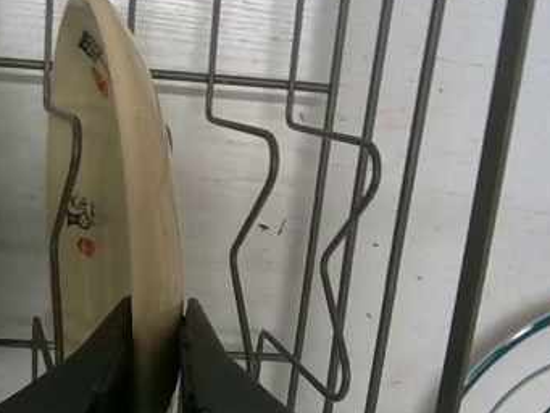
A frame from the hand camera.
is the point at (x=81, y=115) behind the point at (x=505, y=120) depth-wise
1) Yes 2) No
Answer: 2
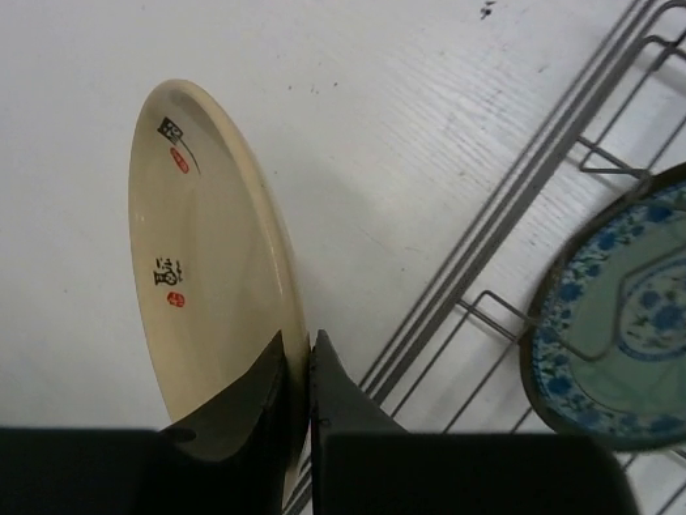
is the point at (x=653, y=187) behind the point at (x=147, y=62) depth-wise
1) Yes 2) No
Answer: 2
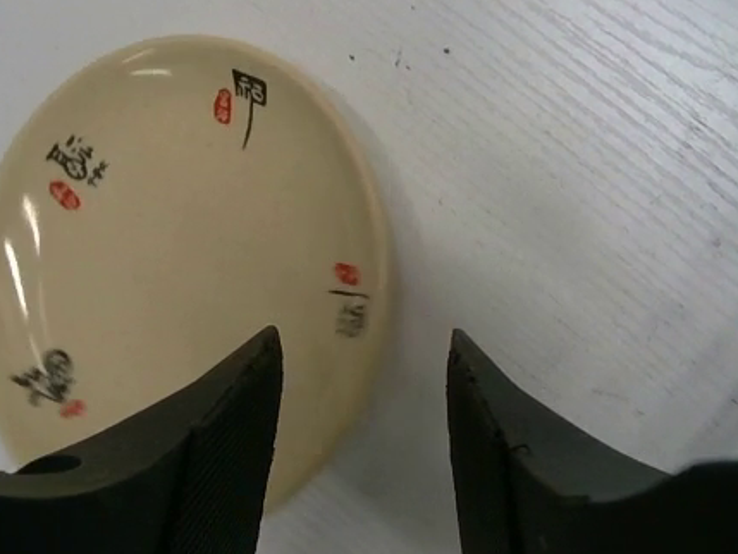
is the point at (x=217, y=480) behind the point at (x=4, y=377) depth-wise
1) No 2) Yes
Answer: 1
